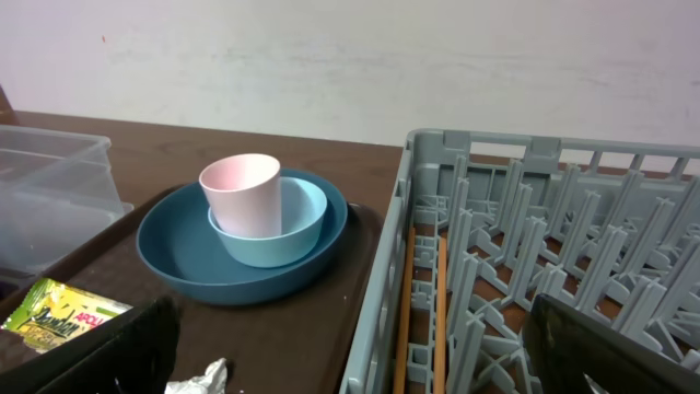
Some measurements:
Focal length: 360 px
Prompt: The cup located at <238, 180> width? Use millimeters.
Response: 66 mm

